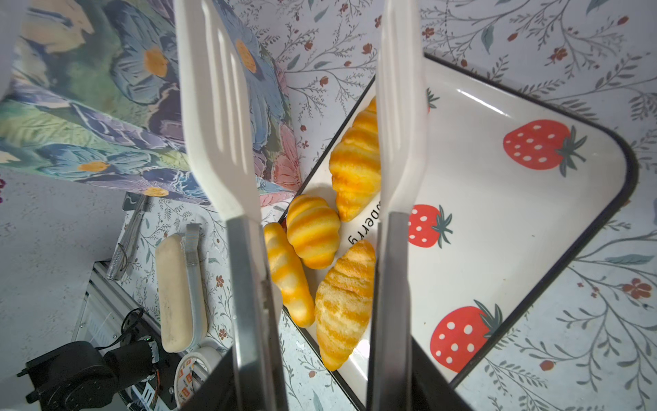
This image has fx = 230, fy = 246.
Q1. Quick one: depth of the spot at (163, 200)?
[A] 139 centimeters [B] 49 centimeters [C] 83 centimeters
A1. B

Q2. Less than 30 centimeters between the lens and the spot at (175, 353)?
[A] Yes [B] No
A2. B

Q3. Tell me the distance from the viewpoint to the spot at (290, 96).
[A] 38 centimeters [B] 24 centimeters
A3. A

Q4. What is the distance between the camera and the spot at (214, 52)?
[A] 3 centimeters [B] 7 centimeters [C] 5 centimeters [D] 2 centimeters
A4. B

Q5. which is deeper the spot at (119, 46) or the spot at (302, 64)
[A] the spot at (302, 64) [B] the spot at (119, 46)
A5. A

Q6. The spot at (163, 200) from the spot at (290, 96), distance?
[A] 35 centimeters [B] 8 centimeters [C] 13 centimeters [D] 21 centimeters
A6. A

Q7. Please determine how far apart the spot at (175, 353) and the spot at (302, 64) are.
[A] 16 centimeters [B] 29 centimeters [C] 51 centimeters
A7. C

